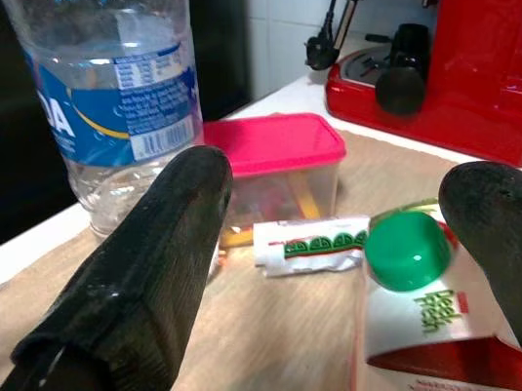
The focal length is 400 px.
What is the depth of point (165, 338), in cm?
6.2
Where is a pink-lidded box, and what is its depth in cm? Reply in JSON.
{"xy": [285, 157], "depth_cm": 23.3}
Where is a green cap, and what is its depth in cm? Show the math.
Pixel: (406, 247)
Endpoints: (370, 268), (443, 232)
Size in pixels = sqrt((443 - 370)^2 + (268 - 232)^2) = 81 px
Actual size ≈ 2.8 cm
Depth = focal length * actual size / size in pixels = 400 * 2.8 / 81 = 13.8 cm
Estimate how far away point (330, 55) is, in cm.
47.3
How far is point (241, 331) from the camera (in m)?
0.204
